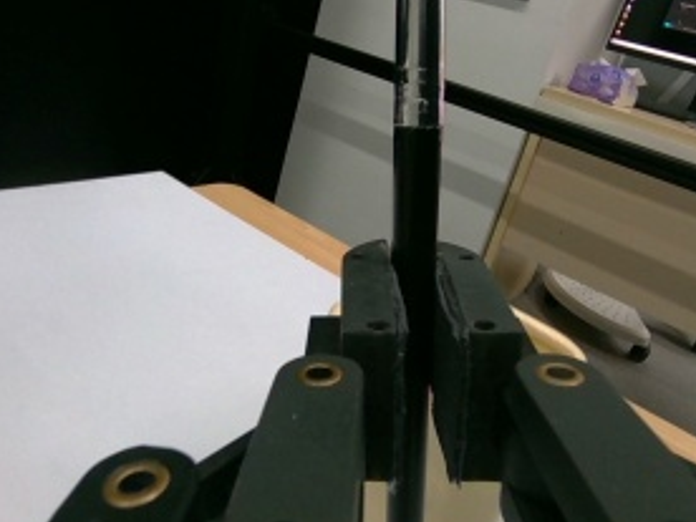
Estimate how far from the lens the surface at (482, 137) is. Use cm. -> 139.7cm
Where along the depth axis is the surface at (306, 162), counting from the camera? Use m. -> 1.767m
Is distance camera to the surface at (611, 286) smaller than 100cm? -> no
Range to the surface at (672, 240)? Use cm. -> 121.9cm
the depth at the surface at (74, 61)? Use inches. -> 44.5in
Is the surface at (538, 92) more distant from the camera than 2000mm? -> no
